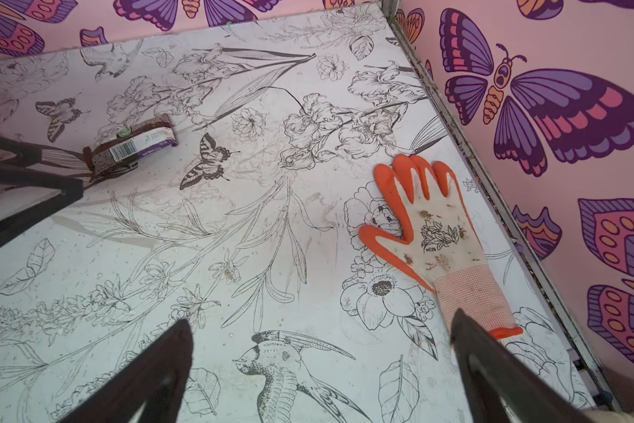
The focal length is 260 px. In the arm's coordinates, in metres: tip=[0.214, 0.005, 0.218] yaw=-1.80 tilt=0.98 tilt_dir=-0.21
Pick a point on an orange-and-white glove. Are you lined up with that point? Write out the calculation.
Orange-and-white glove: at (436, 253)
Where the gripper would land if lowered vertically: (326, 339)
Offset right in the picture ≈ 0.129 m
Offset up in the picture ≈ 0.081 m
Picture right, in the arm's axes = (cos(yaw), sin(yaw)) = (cos(-1.80), sin(-1.80)) = (-0.227, -0.974)
Picture up, in the arm's axes = (-sin(yaw), cos(yaw)) = (0.974, -0.227)
Move = offset right × picture right + offset up × picture up = 0.129 × (-0.227, -0.974) + 0.081 × (0.974, -0.227) = (0.050, -0.144) m
New position = tip + move = (0.214, 0.005) + (0.050, -0.144) = (0.264, -0.139) m
Length of the move = √(0.050² + (-0.144)²) = 0.152 m
Lined up (within 0.02 m)? 0.152 ≥ 0.02, so no
